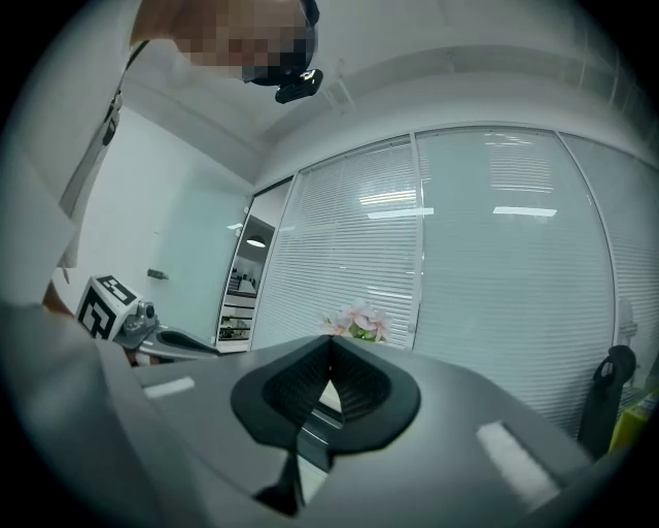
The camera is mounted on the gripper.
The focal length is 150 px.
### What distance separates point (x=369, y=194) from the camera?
90.7 cm

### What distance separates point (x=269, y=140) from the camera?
214.9 cm

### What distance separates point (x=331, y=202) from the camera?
107.7 cm

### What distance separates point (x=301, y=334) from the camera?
89.3 cm

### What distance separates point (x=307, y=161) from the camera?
139.2 cm

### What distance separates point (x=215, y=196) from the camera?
161.3 cm

